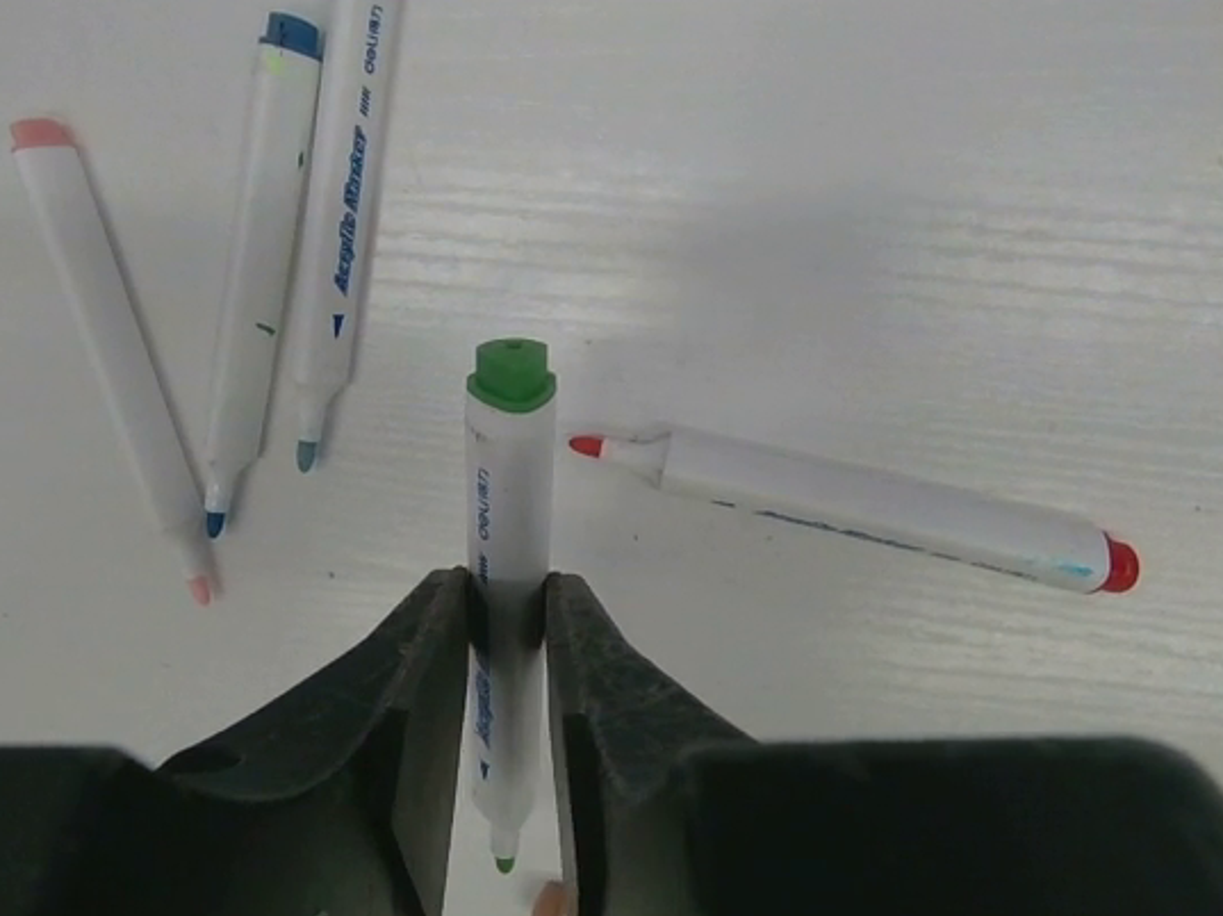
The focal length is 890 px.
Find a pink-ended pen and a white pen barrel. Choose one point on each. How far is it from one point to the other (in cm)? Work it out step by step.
Pink-ended pen: pixel (51, 169), depth ≈ 19.0 cm
White pen barrel: pixel (916, 516), depth ≈ 17.8 cm
Gap across the image ≈ 19.6 cm
Depth gap = 19.0 − 17.8 = 1.2 cm
Total distance = √(gap across the image² + depth gap²) = √(19.6² + 1.2²) = 19.6 cm
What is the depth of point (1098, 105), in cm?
15.9
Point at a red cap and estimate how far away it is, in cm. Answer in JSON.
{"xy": [1123, 573], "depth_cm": 17.4}
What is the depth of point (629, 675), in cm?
9.5
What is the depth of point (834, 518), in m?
0.18
